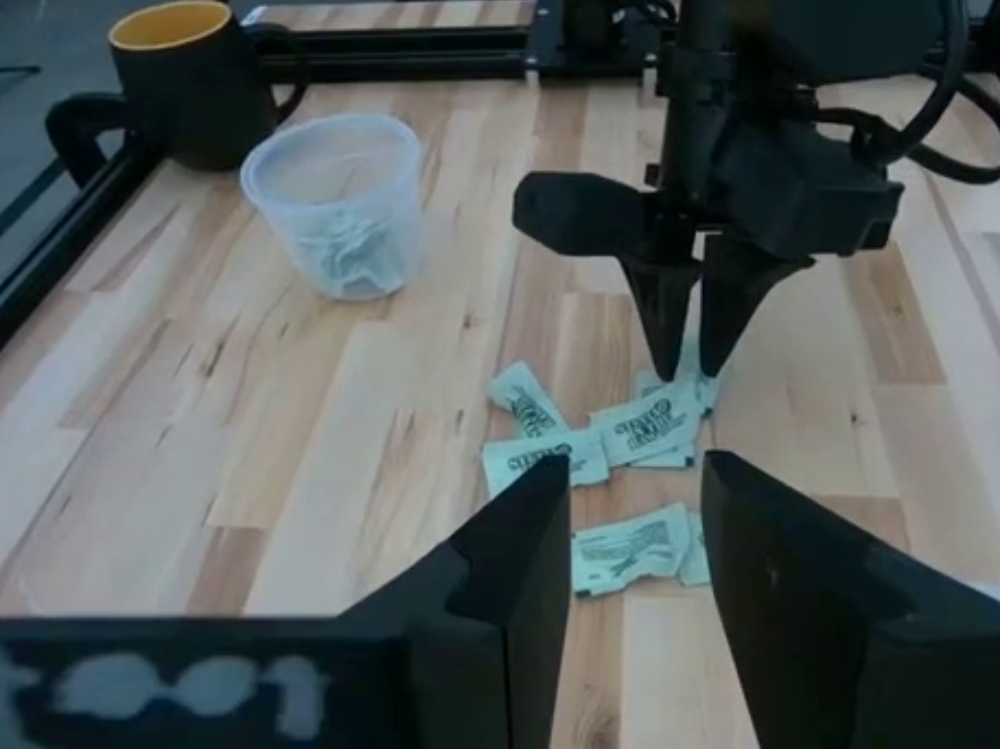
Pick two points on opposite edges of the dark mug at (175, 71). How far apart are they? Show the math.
Physical size ≈ 11.8 cm
Endpoints: (171, 4), (182, 163)
Apparent size = √((182 - 171)² + (163 - 4)²) = 159 px
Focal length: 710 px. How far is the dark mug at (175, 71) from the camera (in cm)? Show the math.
Depth = focal length × physical size / apparent size = 710 × 11.8 / 159 = 52.7 cm
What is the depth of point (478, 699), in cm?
4.8
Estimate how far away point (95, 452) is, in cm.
38.9
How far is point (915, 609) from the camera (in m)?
0.06
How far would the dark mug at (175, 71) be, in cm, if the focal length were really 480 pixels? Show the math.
Depth = focal length × physical size / apparent size = 480 × 11.8 / 159 = 35.6 cm
